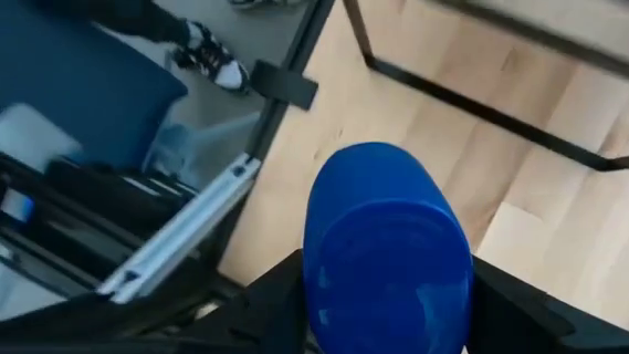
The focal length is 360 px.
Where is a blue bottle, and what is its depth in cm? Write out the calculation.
Position in the image: (387, 271)
Edge pixels: (304, 269), (472, 269)
Apparent span = 472 − 304 = 168 px
Actual span ≈ 3.8 cm
Distance = focal length × actual span ÷ apparent span = 360 × 3.8 ÷ 168 = 8.1 cm
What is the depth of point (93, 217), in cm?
32.9
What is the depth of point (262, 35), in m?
1.097
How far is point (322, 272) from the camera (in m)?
0.079
